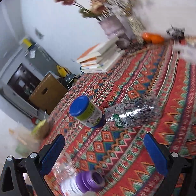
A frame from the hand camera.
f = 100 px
Question: check: width of the blue-lidded jar at (86, 111) < 12 centimetres? (Y/N)
Answer: Y

Question: What would the blue-lidded jar at (86, 111) measure tip to tip? A rough figure will do. Write numbers in words.
Answer: nine centimetres

Question: how far apart the blue-lidded jar at (86, 111) and the purple cap at (82, 181)
A rough figure will do. Write numbers in words.
Answer: fifteen centimetres

